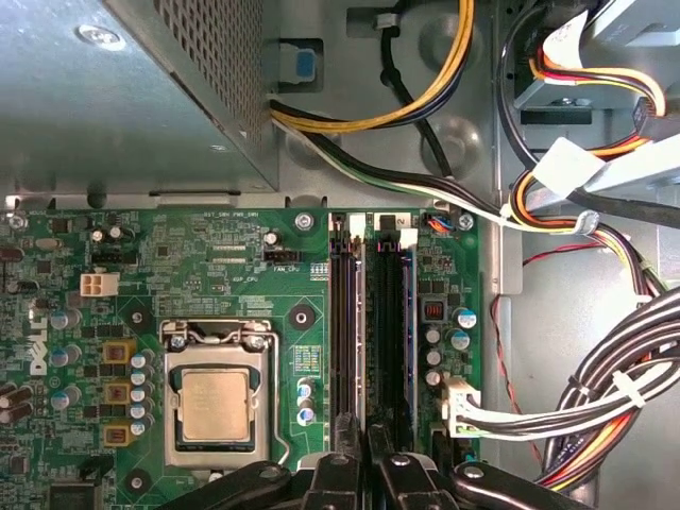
I want to know how far pixel <184, 273> is from the camera. Roughly is fine.
=> Its depth is about 19 cm.
What's the distance from my viewpoint to pixel <311, 398>? Roughly is fine.
=> Roughly 19 cm.
From this vantage point, how far off is pixel <238, 304>? Roughly is fine.
=> Around 19 cm.
Which is the closer of the two, pixel <118, 347> or pixel <616, 417>?
=> Pixel <616, 417> is nearer the lens.
Say the depth of pixel <141, 91>. Roughly is fine.
=> Maybe 8 cm.
